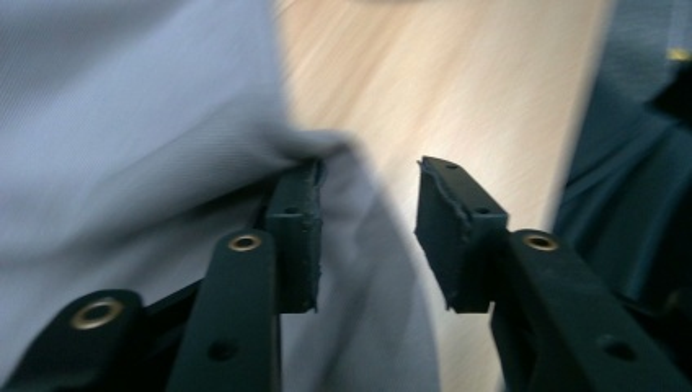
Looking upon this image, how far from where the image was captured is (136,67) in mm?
134

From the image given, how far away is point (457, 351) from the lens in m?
0.114

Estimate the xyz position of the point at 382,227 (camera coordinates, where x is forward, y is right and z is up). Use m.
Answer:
(0.122, 0.012, -0.011)

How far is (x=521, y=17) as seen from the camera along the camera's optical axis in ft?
0.580

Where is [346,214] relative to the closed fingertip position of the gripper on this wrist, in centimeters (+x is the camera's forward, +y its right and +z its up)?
(1.2, -1.0, -0.4)

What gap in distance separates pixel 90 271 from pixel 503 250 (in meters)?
0.117

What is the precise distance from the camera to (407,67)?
0.155 meters

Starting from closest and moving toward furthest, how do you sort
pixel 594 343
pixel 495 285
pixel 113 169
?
1. pixel 594 343
2. pixel 495 285
3. pixel 113 169

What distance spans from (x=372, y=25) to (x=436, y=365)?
14.0 cm

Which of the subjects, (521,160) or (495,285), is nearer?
(495,285)

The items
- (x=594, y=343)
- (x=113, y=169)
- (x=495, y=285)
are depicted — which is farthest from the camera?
(x=113, y=169)

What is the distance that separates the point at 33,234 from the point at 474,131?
15.7 centimetres

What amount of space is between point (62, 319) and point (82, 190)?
0.223ft

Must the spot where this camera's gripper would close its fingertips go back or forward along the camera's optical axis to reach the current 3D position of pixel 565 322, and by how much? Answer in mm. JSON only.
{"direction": "back", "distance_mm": 57}

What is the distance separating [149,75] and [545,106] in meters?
0.167

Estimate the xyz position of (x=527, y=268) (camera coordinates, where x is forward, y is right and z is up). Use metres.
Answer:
(0.067, 0.035, -0.014)

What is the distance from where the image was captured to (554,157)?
5.90 inches

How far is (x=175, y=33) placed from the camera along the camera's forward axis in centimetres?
14.3

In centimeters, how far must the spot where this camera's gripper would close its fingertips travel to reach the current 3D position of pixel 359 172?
1.9

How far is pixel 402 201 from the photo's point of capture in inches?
4.89

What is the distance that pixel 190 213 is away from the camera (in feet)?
0.386

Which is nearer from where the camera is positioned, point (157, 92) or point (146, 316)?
point (146, 316)

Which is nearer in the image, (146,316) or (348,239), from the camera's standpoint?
(146,316)

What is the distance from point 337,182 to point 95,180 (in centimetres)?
7.8

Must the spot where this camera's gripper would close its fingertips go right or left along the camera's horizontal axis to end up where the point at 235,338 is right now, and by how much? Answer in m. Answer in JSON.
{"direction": "left", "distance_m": 0.026}

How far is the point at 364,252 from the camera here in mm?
120

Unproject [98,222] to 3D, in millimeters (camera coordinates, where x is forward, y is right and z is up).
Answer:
(105, -74, -8)
